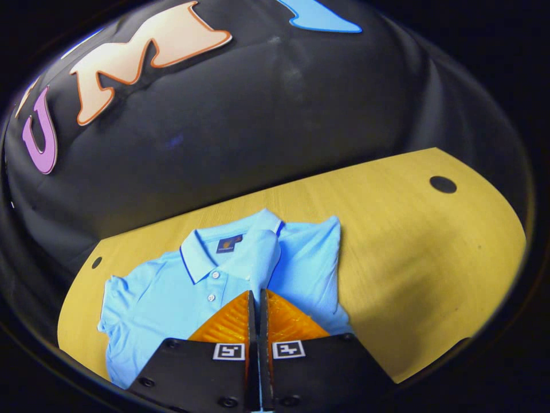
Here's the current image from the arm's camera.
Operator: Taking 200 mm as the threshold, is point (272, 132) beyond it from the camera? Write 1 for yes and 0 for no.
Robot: 1
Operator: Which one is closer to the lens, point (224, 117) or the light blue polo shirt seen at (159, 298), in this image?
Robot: The light blue polo shirt seen at (159, 298)
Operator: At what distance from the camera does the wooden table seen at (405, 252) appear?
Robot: 160 mm
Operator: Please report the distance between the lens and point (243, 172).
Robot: 332 mm
